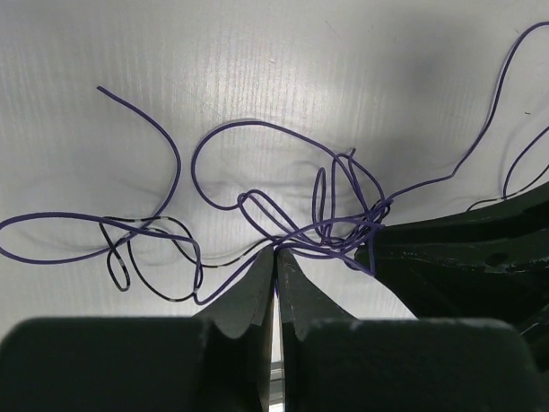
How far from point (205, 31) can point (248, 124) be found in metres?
0.047

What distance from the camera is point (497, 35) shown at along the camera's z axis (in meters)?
0.213

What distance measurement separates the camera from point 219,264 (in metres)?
0.207

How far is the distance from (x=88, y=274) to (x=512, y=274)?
20.1 centimetres

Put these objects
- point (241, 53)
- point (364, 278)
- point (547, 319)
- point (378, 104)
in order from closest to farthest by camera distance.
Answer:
point (547, 319)
point (241, 53)
point (378, 104)
point (364, 278)

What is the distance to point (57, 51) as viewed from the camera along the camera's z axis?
0.149 meters

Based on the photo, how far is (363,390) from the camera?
0.094ft

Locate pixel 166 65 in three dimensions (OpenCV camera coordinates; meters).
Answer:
(-0.051, -0.065, 0.164)

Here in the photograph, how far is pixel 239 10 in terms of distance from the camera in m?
0.166

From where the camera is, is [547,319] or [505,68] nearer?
[547,319]

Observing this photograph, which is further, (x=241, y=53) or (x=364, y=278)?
(x=364, y=278)

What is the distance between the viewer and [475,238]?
17.6 centimetres

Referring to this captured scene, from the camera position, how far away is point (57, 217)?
17.1cm

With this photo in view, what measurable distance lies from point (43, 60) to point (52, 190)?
0.189 ft

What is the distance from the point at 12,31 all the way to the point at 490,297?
0.745ft

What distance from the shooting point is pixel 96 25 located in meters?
0.150

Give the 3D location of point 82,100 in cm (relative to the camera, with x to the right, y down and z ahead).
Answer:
(-8.7, -4.7, 15.8)

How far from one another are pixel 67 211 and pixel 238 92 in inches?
4.03

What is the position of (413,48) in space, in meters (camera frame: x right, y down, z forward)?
(0.078, -0.088, 0.199)

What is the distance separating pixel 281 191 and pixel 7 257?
0.467 feet

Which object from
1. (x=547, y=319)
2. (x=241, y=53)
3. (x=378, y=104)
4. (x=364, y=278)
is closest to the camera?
(x=547, y=319)

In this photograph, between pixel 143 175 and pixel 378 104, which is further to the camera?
pixel 378 104

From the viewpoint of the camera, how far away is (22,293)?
0.178 metres
